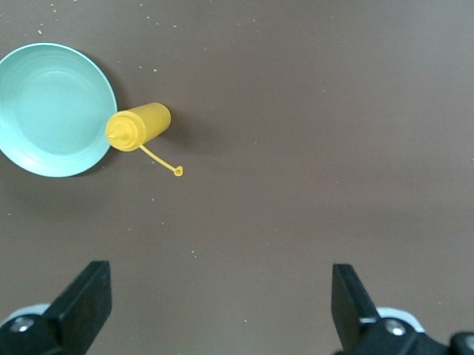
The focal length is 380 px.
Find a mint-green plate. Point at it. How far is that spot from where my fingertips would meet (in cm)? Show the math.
Where the fingertips would meet: at (224, 272), depth ≈ 16.4 cm
Mint-green plate: at (50, 103), depth ≈ 57.1 cm
Forward = object depth - fingertip depth = 57.1 - 16.4 = 40.7 cm
Right of the fingertips ≈ -29.2 cm
Down from the fingertips ≈ -10.8 cm
Straight-line distance = √(forward² + right² + down²) = √(40.7² + (-29.2)² + (-10.8)²) = 51.2 cm
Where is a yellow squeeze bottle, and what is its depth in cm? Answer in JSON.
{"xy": [137, 125], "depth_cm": 43.2}
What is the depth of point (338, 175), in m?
0.59
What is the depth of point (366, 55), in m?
0.56
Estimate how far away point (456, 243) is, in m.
0.61
